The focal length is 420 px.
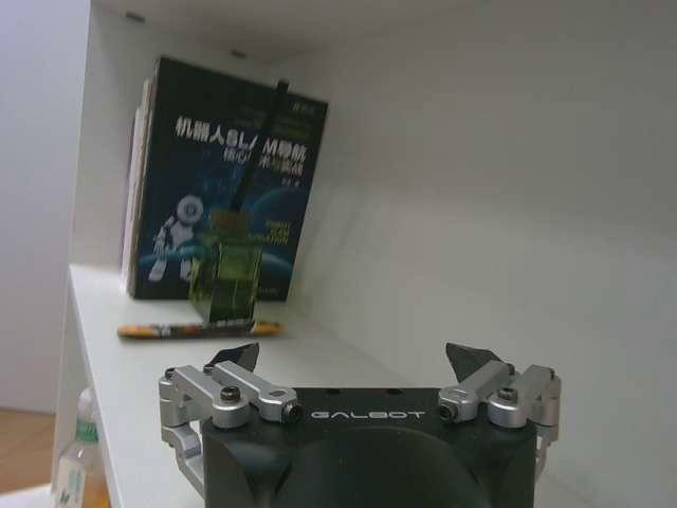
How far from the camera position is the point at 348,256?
449 millimetres

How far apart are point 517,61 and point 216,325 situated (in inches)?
13.20

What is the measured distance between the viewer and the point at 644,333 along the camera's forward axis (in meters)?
0.227

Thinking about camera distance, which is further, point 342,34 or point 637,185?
point 342,34

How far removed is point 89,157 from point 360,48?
14.56 inches

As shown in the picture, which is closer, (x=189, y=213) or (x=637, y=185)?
(x=637, y=185)

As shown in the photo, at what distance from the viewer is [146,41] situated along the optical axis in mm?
542

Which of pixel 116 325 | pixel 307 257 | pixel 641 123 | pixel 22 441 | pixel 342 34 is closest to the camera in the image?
pixel 641 123

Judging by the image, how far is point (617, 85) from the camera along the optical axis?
0.802 feet

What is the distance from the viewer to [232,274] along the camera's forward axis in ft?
1.354

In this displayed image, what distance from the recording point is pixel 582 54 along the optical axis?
26.1 centimetres

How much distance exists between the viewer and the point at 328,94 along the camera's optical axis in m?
0.496

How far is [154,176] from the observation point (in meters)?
0.437

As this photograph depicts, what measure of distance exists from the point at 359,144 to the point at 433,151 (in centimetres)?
10.8

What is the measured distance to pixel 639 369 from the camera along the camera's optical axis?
8.98 inches

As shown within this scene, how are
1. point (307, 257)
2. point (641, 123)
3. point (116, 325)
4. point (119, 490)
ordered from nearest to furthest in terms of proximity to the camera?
1. point (119, 490)
2. point (641, 123)
3. point (116, 325)
4. point (307, 257)

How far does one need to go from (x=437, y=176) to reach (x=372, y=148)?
0.096 metres

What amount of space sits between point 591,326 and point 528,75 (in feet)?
0.578

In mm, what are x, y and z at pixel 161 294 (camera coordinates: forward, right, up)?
(469, -195, -43)

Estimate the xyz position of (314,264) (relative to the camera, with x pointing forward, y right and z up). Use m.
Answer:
(0.502, -0.022, -0.008)

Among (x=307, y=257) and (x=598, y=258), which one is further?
(x=307, y=257)

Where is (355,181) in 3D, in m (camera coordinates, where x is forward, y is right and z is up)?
(0.445, 0.024, 0.081)

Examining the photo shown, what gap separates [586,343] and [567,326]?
0.57 inches
